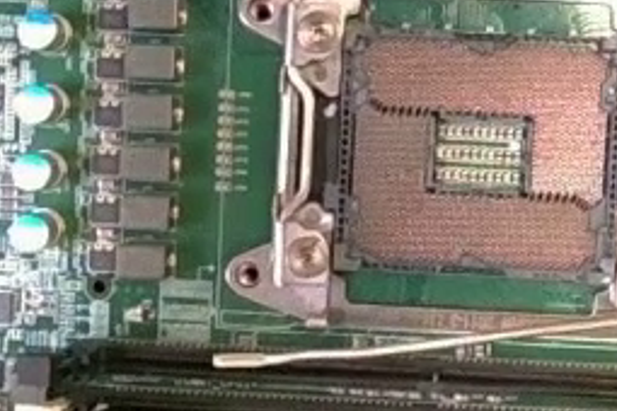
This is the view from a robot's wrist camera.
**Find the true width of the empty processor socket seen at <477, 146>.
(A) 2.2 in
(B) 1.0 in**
A

